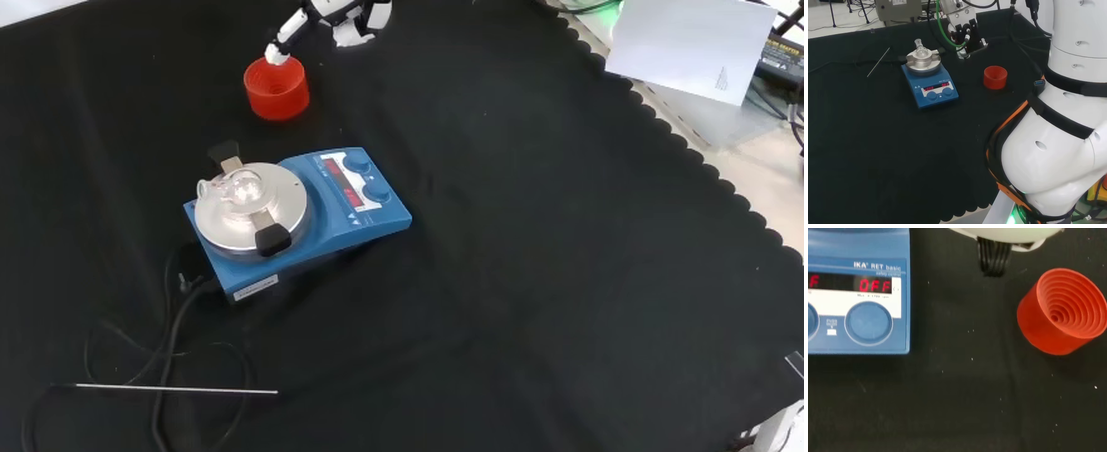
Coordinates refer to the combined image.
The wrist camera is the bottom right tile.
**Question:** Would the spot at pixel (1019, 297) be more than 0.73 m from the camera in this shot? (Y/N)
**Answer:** N

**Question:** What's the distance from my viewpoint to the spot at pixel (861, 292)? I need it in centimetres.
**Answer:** 26 cm

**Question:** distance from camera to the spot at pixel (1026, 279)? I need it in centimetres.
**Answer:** 40 cm

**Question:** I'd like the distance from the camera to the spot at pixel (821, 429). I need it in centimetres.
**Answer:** 25 cm

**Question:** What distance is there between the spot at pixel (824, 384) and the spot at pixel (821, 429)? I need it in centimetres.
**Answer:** 4 cm

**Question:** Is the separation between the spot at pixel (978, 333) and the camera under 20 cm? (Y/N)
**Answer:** N

